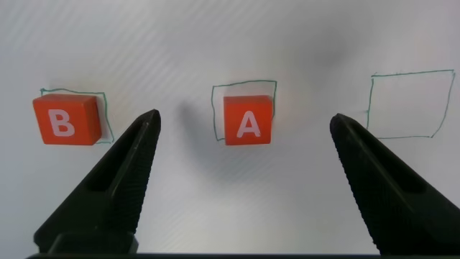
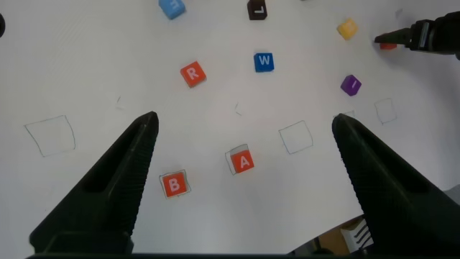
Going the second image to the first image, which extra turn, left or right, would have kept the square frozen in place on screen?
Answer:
right
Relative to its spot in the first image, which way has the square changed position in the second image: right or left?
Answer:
left
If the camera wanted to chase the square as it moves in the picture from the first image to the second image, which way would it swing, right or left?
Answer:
left
